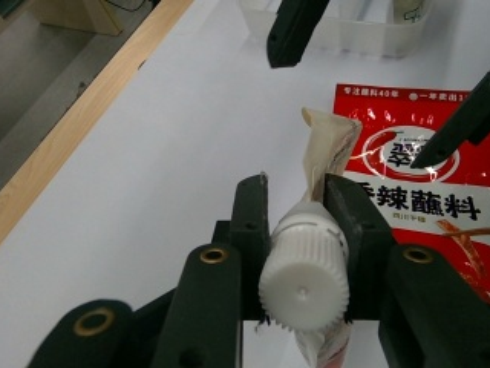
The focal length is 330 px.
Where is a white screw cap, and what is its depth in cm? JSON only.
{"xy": [303, 266], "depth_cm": 7.4}
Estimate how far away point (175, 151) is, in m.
0.379
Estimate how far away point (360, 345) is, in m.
0.252
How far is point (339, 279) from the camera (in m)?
0.074
